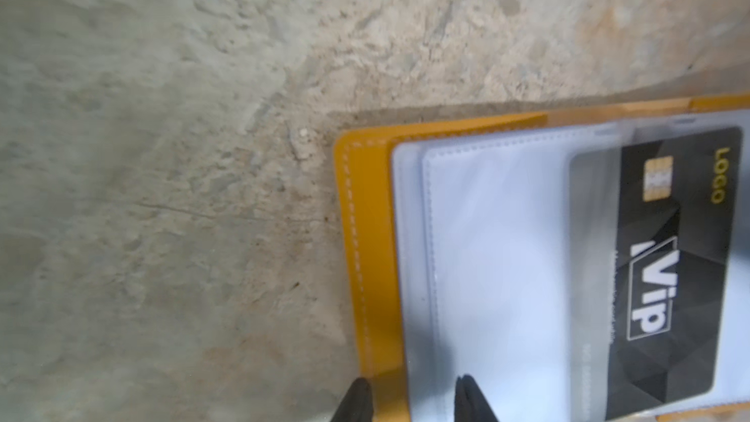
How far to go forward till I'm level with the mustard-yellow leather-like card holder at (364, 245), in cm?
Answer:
1.0
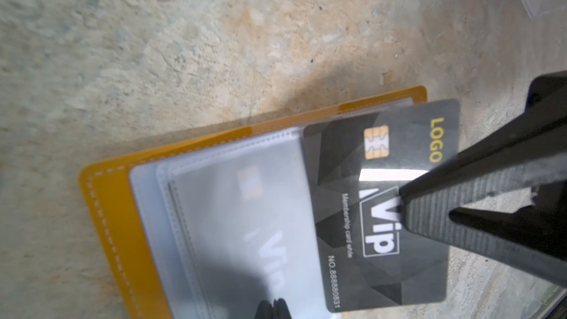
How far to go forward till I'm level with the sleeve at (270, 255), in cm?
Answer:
1.1
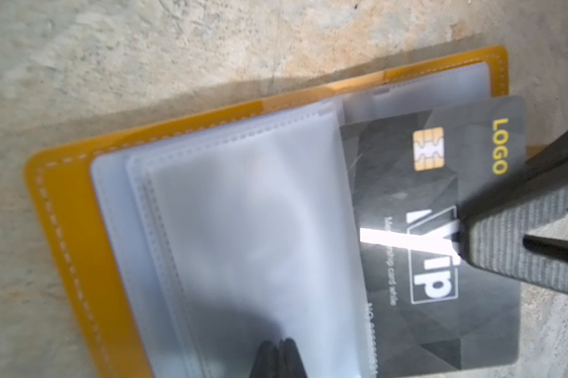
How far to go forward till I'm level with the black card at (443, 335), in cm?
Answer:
1.1
